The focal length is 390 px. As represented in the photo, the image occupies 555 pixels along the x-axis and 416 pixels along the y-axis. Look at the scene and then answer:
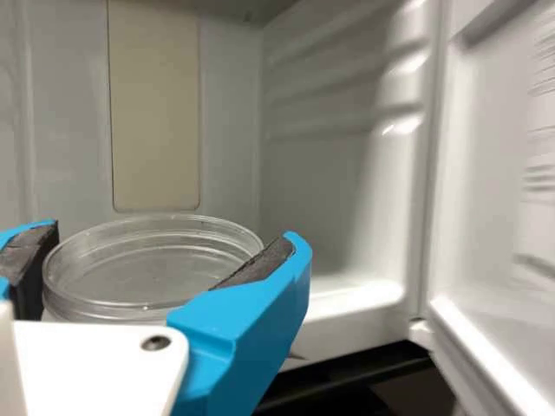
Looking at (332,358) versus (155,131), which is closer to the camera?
(332,358)

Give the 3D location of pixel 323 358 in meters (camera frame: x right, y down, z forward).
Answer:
(0.032, 0.103, 0.269)

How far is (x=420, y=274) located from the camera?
0.950 feet

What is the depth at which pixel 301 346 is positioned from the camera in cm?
25.9

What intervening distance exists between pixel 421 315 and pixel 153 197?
0.302m

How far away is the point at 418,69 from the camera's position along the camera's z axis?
27.2 centimetres

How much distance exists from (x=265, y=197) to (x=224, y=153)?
0.239ft

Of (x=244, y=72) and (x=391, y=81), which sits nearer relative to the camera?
(x=391, y=81)

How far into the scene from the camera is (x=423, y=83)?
0.271m

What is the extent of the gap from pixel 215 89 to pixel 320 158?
0.159 m

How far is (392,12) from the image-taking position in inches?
11.48

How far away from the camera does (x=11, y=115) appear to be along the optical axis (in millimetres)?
351

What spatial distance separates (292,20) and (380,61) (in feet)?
0.484

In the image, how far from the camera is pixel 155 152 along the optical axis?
43.4 cm

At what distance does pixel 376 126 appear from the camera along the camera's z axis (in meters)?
0.313

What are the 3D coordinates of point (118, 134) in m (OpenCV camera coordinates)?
(-0.166, -0.076, 0.409)

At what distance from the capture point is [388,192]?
0.996 feet

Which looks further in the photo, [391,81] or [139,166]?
[139,166]

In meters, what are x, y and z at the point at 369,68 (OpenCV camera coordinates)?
(0.074, -0.112, 0.316)

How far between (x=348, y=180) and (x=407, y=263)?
9.3cm

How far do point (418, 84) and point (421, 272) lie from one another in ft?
0.442
